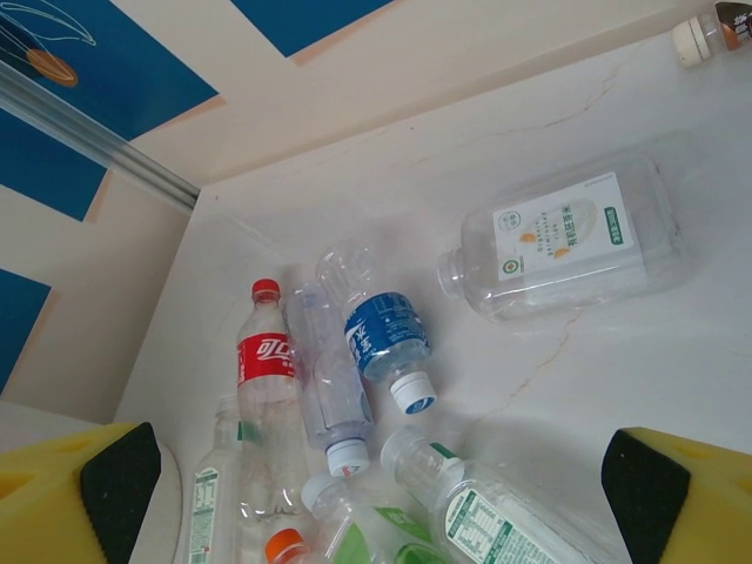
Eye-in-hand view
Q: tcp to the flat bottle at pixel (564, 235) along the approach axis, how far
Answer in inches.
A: 8.7
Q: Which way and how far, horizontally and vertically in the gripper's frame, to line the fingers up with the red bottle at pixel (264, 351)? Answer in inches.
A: left 4.2; down 7.1
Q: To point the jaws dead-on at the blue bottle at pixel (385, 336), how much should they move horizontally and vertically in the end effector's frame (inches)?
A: right 0.2; down 4.9
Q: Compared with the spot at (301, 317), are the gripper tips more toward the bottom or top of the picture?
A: bottom
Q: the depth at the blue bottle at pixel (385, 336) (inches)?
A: 14.0
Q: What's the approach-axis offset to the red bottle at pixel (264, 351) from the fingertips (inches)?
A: 11.3
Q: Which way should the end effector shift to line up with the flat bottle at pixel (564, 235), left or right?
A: right
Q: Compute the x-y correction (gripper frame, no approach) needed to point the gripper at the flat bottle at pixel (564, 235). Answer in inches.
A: right 4.9; down 1.5
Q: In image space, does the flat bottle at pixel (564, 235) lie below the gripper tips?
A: no
